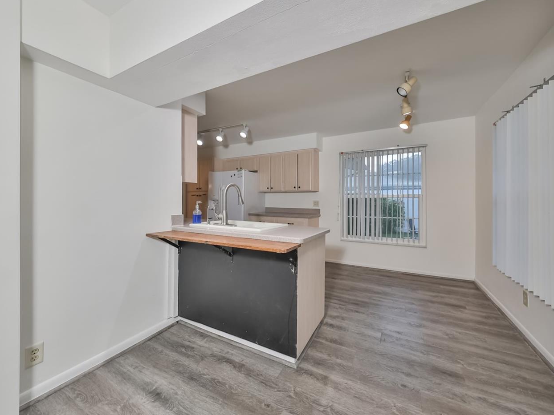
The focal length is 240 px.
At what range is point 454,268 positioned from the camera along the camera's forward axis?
11.9ft

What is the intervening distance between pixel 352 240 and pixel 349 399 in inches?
120

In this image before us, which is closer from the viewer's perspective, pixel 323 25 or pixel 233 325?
pixel 323 25

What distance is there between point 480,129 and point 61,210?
14.9ft

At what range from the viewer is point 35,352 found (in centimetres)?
151

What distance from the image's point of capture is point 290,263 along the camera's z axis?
1.81 m

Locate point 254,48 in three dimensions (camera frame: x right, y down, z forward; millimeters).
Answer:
(-130, -907, 1315)

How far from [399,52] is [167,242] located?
8.61 ft

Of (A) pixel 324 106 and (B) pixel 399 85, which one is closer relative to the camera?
(B) pixel 399 85

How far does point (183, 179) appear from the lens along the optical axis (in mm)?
2615

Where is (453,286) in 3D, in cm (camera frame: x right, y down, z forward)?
(244, 109, 333)

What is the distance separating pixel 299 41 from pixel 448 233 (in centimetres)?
371

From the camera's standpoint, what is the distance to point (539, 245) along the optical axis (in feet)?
5.58

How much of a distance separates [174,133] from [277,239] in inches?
60.4

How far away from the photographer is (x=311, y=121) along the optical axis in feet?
11.9

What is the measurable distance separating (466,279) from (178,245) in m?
4.02

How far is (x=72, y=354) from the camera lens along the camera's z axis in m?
1.68

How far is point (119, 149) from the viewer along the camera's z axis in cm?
191

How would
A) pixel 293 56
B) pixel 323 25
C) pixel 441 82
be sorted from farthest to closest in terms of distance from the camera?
pixel 441 82 → pixel 293 56 → pixel 323 25

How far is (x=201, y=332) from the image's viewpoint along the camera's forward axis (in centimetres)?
224

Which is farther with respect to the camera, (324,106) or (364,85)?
(324,106)

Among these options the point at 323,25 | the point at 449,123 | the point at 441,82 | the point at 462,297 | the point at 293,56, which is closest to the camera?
the point at 323,25

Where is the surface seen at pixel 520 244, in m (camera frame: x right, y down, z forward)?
(2.00, 0.30, 1.96)
